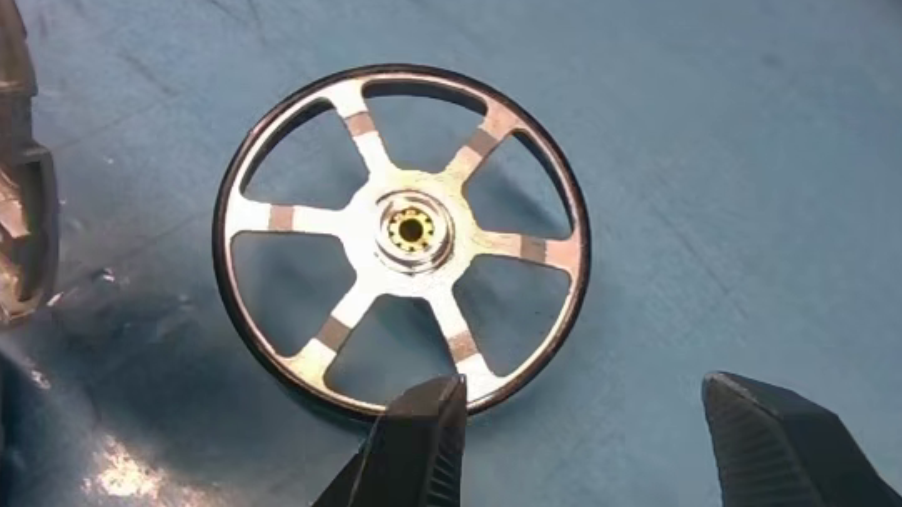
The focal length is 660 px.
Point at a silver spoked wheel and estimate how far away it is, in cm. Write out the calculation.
Pixel: (409, 232)
Edges: (214, 251), (588, 228)
Size in pixels = sqrt((588 - 214)^2 + (251 - 228)^2) = 375 px
Actual size ≈ 8.5 cm
Depth = focal length * actual size / size in pixels = 660 * 8.5 / 375 = 15.0 cm
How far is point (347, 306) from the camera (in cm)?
14.2
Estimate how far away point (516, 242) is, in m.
0.153
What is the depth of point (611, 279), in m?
0.188
